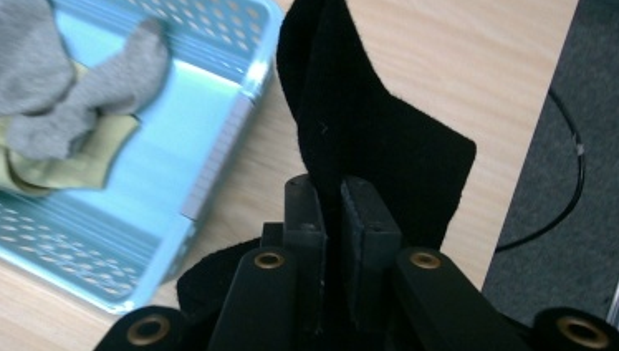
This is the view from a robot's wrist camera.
Operator: Say how much deeper the floor near <561, 149> sits than the blue basket near <209, 177>.
Robot: 0.764 metres.
